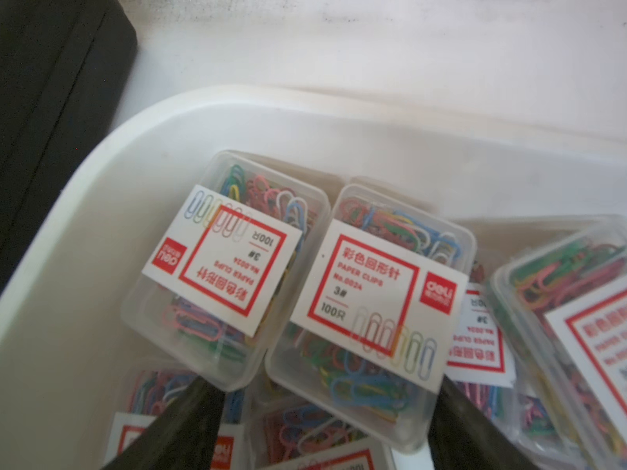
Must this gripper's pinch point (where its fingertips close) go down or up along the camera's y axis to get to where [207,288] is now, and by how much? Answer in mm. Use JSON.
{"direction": "up", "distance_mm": 33}

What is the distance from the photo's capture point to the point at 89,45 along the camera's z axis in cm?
15.4

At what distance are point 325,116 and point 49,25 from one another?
0.509ft

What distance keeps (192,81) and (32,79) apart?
82mm

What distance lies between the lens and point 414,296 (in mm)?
85

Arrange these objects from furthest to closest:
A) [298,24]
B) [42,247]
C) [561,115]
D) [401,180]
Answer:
[298,24] → [561,115] → [401,180] → [42,247]

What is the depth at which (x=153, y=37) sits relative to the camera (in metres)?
0.202

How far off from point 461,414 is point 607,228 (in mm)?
85

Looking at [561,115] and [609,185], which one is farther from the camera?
[561,115]

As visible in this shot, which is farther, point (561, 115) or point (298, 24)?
point (298, 24)

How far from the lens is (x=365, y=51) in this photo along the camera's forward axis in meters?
0.184

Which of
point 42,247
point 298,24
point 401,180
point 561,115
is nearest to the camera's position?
point 42,247

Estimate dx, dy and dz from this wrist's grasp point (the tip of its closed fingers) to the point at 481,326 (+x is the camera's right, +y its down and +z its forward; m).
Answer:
(0.063, -0.016, 0.006)

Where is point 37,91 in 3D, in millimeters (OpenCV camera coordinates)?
(-134, -66, 133)

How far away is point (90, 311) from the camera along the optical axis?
0.092 m

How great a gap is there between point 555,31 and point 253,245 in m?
0.247

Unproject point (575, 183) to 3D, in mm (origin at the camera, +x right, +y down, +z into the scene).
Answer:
(88, -16, 84)

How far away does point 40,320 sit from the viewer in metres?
0.079

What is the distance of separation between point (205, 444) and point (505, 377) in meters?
0.108

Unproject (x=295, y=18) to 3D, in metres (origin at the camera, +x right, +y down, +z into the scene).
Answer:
(-0.013, -0.154, 0.198)

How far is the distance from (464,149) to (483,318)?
63mm

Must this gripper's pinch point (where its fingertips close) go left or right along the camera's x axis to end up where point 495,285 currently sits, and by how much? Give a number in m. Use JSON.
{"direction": "right", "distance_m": 0.065}

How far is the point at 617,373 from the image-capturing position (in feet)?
0.243

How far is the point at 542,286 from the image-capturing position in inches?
3.52

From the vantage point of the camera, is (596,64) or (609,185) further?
(596,64)

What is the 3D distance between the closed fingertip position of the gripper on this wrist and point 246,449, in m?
0.038

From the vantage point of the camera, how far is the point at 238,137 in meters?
0.105
